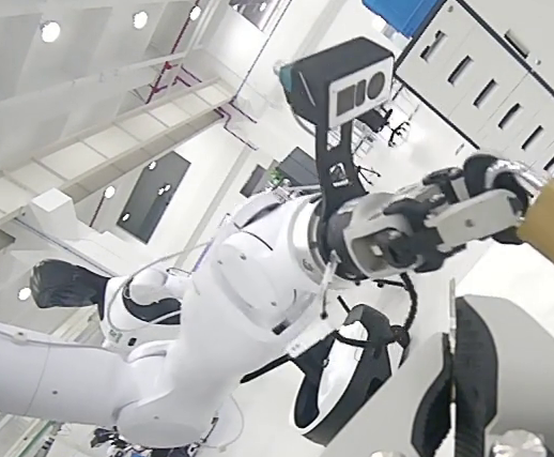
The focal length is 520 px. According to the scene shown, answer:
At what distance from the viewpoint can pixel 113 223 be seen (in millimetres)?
6196

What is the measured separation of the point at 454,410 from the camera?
105mm

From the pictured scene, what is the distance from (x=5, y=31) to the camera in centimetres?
462.7

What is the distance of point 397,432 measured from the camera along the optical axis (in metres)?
0.09

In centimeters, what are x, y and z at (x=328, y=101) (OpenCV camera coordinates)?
(3.3, -7.6, 32.7)

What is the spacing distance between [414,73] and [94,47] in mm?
4172

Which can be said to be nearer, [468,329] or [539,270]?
[468,329]

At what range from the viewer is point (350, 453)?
0.09 m

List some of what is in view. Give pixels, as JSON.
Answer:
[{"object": "thin silver metal key", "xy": [461, 308]}]

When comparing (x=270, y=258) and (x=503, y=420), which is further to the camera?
(x=270, y=258)

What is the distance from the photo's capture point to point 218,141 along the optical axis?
20.132 feet

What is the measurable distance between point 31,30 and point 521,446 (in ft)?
17.51

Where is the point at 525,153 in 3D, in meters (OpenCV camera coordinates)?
(1.027, -0.340, 2.053)

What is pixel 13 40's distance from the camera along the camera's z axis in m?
4.72

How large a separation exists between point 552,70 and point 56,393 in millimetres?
2053

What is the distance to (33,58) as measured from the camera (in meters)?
5.02

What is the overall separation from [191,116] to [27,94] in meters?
1.64
